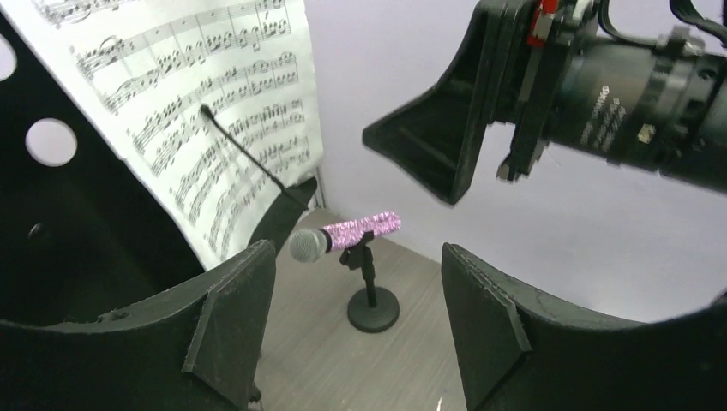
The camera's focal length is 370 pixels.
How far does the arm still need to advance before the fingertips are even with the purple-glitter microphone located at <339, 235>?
252 mm.
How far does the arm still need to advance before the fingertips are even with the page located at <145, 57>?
133 mm.
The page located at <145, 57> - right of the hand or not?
No.
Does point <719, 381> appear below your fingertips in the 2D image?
Yes.
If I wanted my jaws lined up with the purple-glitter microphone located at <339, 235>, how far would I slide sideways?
Left 34 mm.
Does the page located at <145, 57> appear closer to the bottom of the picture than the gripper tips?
No.
